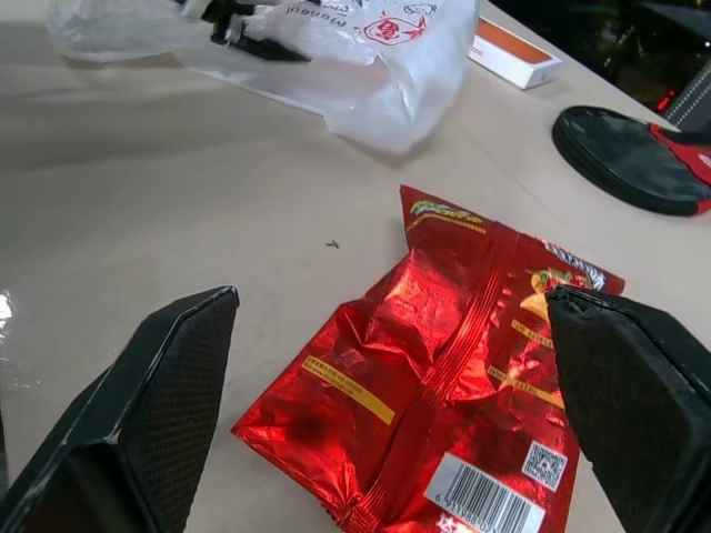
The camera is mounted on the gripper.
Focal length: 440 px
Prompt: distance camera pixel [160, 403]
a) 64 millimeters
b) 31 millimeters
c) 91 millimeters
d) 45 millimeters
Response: a

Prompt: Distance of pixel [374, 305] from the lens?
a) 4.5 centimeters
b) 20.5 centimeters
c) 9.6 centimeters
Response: b

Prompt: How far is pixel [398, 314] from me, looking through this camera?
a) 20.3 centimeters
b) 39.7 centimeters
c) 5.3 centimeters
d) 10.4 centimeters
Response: a

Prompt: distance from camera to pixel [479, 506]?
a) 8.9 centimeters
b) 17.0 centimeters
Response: b

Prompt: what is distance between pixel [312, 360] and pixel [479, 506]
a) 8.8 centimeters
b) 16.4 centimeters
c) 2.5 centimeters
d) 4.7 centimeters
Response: a

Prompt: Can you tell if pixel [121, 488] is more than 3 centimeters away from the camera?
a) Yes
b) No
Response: a

